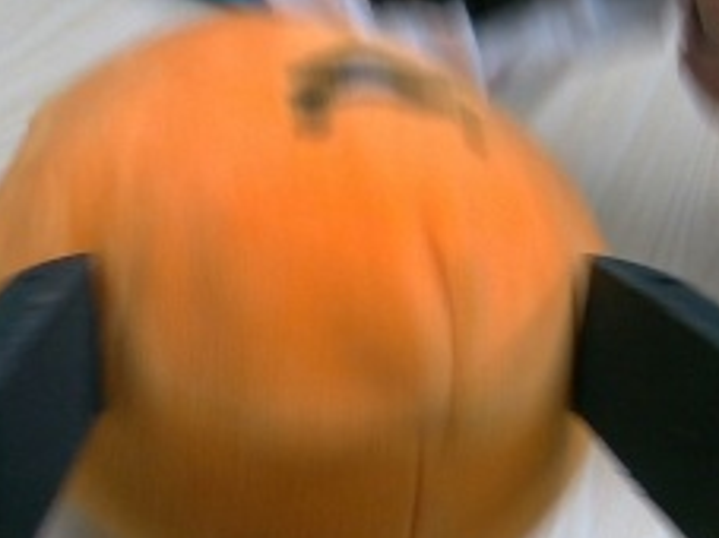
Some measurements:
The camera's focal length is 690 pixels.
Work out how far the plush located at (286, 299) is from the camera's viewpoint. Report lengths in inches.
3.3 inches.
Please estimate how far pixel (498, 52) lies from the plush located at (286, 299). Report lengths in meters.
0.077 meters.
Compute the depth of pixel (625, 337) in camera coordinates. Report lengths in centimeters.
9.1 centimeters.
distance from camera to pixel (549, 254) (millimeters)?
98 millimeters.
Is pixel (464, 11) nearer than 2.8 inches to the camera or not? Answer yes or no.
No.
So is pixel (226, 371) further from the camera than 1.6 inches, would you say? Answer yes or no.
Yes.
